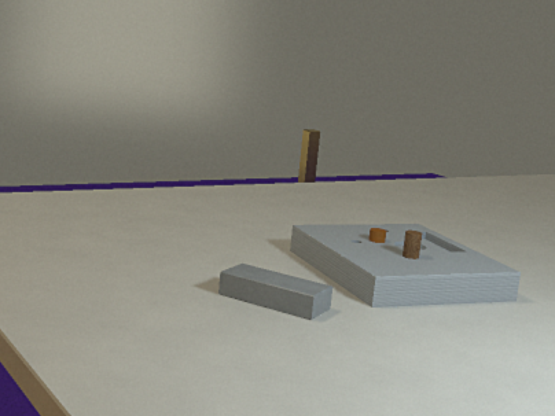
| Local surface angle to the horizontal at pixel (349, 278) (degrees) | 90 |
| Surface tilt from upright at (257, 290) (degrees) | 1 |
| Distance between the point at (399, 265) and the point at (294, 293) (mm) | 159 |
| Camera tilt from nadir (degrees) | 77 |
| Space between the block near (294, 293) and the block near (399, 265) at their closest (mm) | 51 |
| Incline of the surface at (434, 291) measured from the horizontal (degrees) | 90 |
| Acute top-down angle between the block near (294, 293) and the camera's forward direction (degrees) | 63 |
